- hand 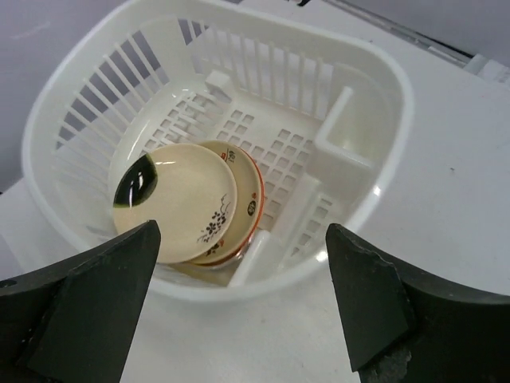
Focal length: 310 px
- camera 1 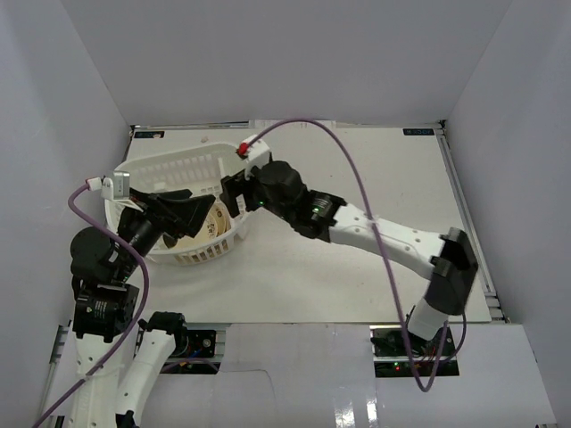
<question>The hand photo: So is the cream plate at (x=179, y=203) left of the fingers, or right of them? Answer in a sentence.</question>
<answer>With the gripper as reference, the cream plate at (x=179, y=203) sits to the left.</answer>
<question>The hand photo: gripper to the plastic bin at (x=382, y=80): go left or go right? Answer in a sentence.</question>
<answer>Relative to the end effector, the plastic bin at (x=382, y=80) falls on the right.</answer>
